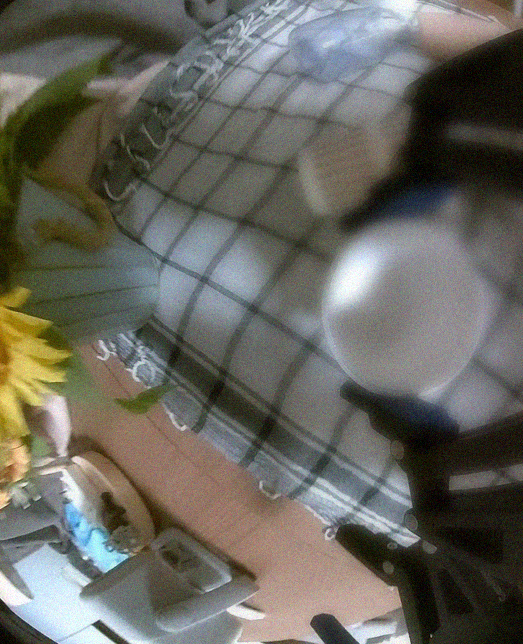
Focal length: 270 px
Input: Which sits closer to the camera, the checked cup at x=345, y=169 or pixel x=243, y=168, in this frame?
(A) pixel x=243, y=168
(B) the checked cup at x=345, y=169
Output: B
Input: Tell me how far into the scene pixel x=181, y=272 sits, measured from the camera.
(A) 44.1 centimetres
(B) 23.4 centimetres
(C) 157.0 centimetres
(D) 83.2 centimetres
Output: B
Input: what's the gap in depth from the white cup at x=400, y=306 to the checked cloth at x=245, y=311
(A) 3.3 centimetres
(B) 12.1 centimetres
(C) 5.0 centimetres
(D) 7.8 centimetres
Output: B
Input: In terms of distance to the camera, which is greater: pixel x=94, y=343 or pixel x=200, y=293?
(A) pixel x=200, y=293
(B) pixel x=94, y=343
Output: B
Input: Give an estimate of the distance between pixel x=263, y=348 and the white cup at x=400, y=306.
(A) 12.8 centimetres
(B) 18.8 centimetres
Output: A
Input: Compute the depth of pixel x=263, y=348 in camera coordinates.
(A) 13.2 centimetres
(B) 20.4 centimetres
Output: B
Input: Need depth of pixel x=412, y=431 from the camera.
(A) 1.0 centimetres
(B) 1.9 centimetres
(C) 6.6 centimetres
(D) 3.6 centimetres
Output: C
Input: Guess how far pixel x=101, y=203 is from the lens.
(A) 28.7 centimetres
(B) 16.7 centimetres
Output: B
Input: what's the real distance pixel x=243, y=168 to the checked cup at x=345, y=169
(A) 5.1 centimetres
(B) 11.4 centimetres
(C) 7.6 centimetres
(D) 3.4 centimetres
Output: B
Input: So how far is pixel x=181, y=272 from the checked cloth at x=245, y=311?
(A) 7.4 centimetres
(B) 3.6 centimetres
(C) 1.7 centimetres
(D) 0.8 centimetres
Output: A
